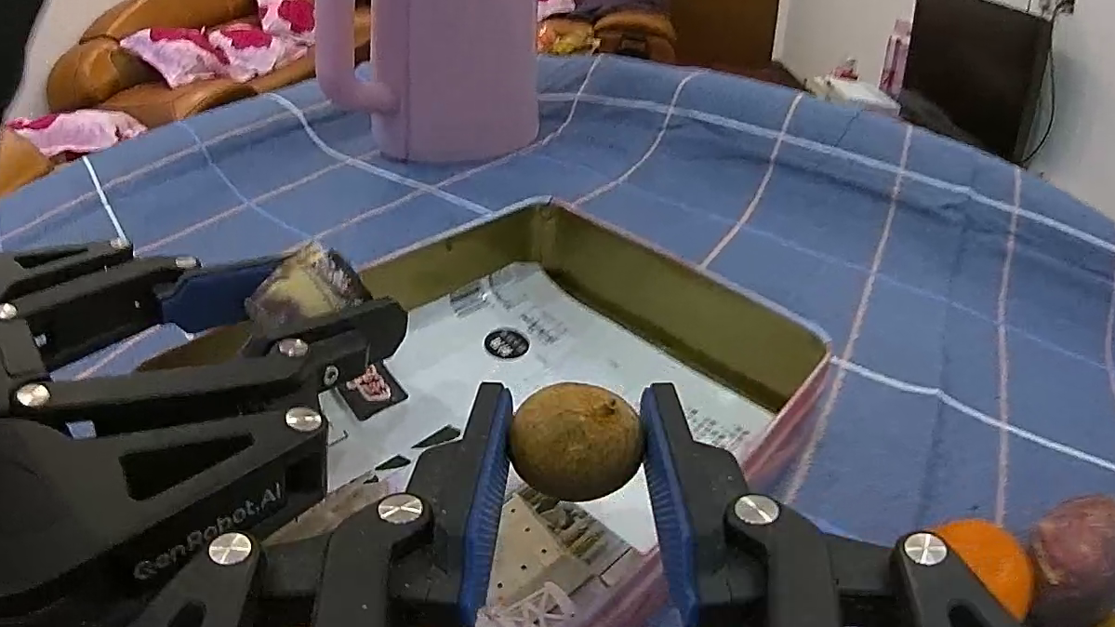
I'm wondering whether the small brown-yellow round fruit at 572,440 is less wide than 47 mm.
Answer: Yes
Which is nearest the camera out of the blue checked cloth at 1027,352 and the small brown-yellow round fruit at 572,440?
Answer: Going with the small brown-yellow round fruit.
